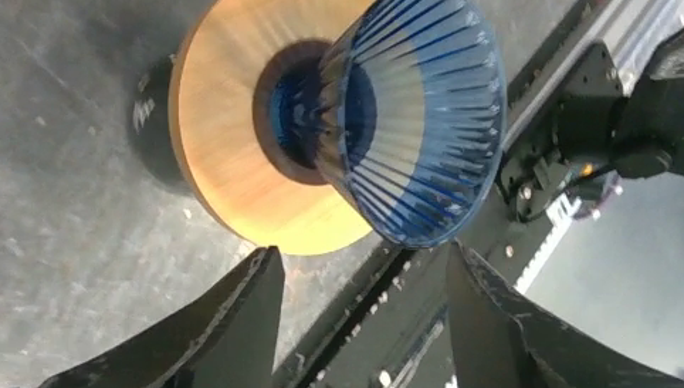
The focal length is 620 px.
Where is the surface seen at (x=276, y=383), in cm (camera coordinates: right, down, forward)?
(-4.5, 13.0, 42.9)

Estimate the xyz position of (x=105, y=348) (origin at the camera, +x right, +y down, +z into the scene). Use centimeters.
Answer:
(-13.5, 8.9, 35.9)

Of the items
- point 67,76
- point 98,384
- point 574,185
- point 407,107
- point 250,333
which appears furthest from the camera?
point 574,185

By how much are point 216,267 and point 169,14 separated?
0.514 ft

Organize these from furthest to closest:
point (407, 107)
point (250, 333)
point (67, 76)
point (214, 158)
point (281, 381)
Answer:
1. point (281, 381)
2. point (67, 76)
3. point (407, 107)
4. point (214, 158)
5. point (250, 333)

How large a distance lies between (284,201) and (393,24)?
0.083 m

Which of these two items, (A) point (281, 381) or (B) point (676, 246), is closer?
(A) point (281, 381)

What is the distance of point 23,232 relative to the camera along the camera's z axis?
12.94 inches

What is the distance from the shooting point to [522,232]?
0.558 meters

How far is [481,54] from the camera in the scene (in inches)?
9.44

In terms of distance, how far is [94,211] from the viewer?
1.142ft

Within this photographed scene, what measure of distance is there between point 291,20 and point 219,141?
0.188ft

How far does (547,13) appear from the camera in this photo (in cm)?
55.7

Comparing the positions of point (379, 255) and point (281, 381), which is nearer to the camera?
point (281, 381)

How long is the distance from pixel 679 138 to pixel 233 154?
1.190 feet

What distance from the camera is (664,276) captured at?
0.723m

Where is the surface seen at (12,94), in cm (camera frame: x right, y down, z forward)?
(-16.9, -5.1, 31.9)

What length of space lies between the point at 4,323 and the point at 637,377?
0.335 metres

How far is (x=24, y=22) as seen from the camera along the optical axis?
318 millimetres

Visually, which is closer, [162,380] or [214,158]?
[162,380]

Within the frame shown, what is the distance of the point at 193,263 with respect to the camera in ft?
1.261

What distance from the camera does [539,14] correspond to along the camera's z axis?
552mm

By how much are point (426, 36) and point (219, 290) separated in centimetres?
15.7
